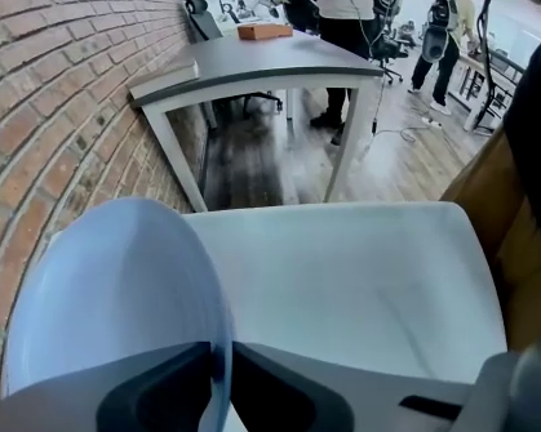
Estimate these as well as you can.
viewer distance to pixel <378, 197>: 139 cm.
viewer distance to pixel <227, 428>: 10 cm.
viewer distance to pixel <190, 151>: 125 cm.
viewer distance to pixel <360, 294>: 17 cm.
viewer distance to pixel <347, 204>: 23 cm.
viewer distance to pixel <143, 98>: 55 cm.
